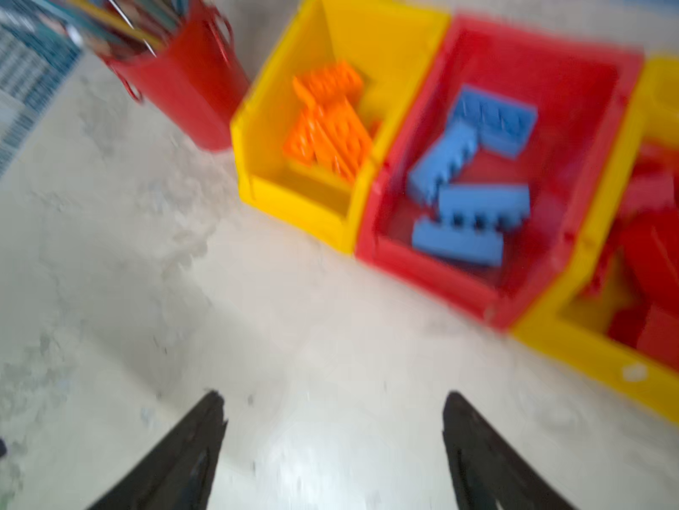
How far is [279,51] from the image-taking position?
0.753 feet

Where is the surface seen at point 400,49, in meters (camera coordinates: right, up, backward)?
(0.052, 0.165, -0.245)

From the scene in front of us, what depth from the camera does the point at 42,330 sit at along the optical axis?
1.021ft

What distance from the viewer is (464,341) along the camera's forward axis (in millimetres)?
234

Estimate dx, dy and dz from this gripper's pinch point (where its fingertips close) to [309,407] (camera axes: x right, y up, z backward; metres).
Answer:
(-0.023, -0.072, -0.150)

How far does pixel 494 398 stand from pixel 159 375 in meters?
0.297

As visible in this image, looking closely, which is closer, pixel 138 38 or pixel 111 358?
pixel 138 38

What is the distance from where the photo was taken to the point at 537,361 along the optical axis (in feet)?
0.729

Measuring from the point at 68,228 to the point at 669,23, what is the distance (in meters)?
0.640

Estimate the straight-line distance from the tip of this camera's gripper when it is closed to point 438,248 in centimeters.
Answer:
15.4

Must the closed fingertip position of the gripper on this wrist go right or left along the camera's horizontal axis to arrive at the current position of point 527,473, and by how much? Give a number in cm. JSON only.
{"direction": "right", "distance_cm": 4.5}

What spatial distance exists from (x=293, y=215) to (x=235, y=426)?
7.11 inches

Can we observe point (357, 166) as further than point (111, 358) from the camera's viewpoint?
No

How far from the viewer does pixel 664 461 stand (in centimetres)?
19.8

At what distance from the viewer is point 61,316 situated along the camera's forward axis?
31.0 cm

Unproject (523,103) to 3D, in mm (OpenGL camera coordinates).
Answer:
(150, 116, -236)

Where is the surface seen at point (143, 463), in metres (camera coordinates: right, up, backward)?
(-0.045, -0.045, -0.066)

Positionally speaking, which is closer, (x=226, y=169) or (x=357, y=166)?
(x=357, y=166)

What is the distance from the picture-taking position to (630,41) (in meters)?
0.258

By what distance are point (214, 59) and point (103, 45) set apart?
0.077 meters

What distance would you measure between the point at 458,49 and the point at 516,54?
40 millimetres

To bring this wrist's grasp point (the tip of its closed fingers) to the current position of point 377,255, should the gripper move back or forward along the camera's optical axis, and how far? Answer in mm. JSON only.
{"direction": "forward", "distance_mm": 128}

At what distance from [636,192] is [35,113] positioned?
72.7 centimetres

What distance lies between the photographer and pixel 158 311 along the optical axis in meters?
0.290

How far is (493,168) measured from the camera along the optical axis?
0.831 feet
